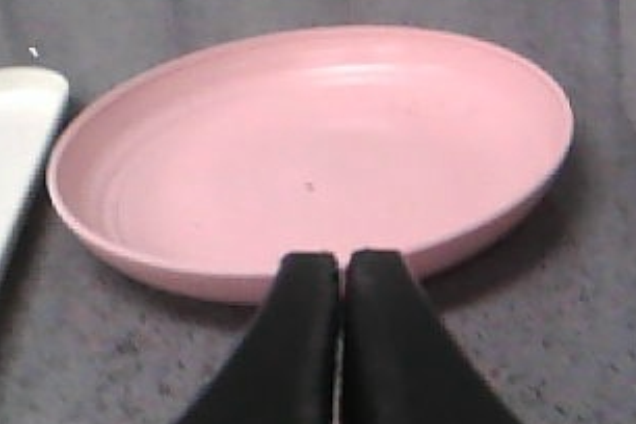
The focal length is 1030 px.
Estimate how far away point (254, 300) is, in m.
0.319
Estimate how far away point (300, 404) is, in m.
0.083
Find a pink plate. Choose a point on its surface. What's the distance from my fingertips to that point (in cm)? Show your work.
Where the fingertips would meet: at (345, 329), depth ≈ 12.0 cm
Pink plate: at (341, 138), depth ≈ 43.2 cm
Forward = object depth − fingertip depth = 43.2 − 12.0 = 31.2 cm
Right of the fingertips ≈ -0.1 cm
Down from the fingertips ≈ -0.2 cm
Distance = √(forward² + right² + down²) = √(31.2² + (-0.1)² + (-0.2)²) = 31.2 cm
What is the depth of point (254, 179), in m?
0.406
